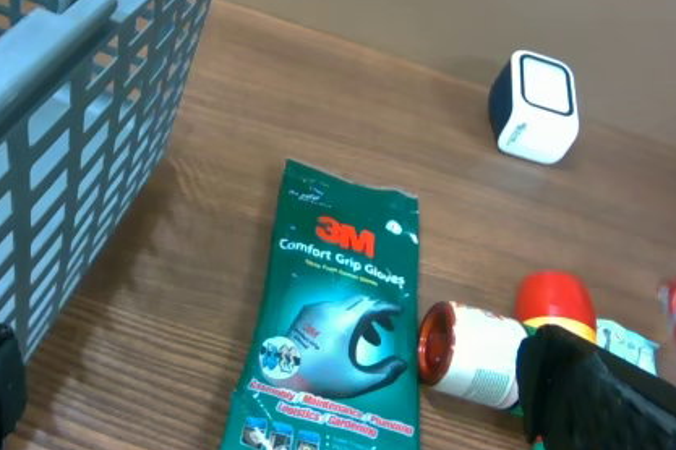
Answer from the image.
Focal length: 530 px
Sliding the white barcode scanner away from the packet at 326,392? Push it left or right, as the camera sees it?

Right.

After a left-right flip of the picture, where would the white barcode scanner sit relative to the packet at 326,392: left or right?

Left.

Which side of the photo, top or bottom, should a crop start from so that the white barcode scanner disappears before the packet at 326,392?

Top.

